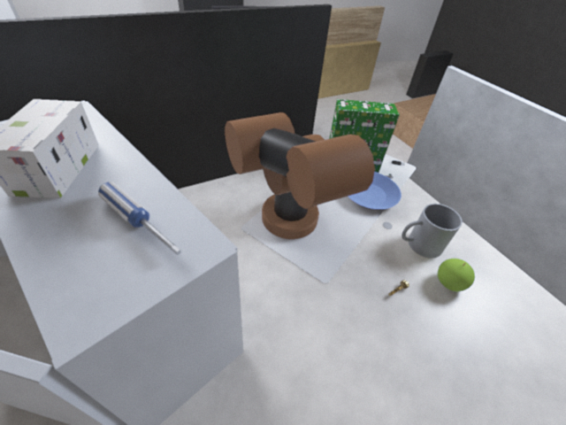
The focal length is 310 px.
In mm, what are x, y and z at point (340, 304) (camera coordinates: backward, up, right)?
(-638, -189, 118)

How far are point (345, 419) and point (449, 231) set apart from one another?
428mm

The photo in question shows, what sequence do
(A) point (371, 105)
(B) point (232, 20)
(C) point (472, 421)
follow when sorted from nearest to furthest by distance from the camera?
(C) point (472, 421) → (A) point (371, 105) → (B) point (232, 20)

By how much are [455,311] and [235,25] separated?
978 millimetres

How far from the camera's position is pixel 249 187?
87.8cm

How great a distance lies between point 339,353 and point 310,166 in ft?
1.136

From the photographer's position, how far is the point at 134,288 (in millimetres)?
311

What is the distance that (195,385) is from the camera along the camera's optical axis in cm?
48.8

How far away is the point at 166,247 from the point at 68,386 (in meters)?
0.151

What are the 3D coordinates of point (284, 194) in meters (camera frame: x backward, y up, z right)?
(-0.690, 0.040, 0.003)

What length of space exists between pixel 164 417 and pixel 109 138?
1.442 ft

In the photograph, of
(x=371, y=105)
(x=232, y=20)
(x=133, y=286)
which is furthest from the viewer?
(x=232, y=20)

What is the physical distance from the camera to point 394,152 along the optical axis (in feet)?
7.640

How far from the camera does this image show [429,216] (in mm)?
755

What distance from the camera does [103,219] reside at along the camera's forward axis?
37.2 centimetres

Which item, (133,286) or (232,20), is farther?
(232,20)

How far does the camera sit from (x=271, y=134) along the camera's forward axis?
601 millimetres

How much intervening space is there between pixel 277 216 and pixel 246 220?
8.8 cm

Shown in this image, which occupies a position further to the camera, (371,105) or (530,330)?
(371,105)

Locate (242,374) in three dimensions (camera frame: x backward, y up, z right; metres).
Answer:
(-0.531, -0.279, -0.069)

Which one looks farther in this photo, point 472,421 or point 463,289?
point 463,289

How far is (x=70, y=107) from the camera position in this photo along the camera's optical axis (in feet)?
1.359

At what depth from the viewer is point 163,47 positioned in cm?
89.7
